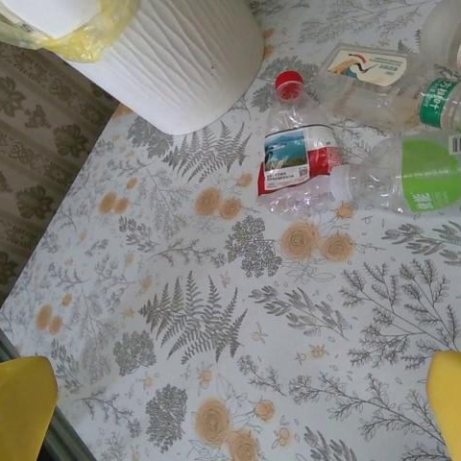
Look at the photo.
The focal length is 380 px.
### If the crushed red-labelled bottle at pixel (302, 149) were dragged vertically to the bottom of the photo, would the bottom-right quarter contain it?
yes

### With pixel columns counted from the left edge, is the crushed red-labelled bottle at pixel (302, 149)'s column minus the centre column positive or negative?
positive

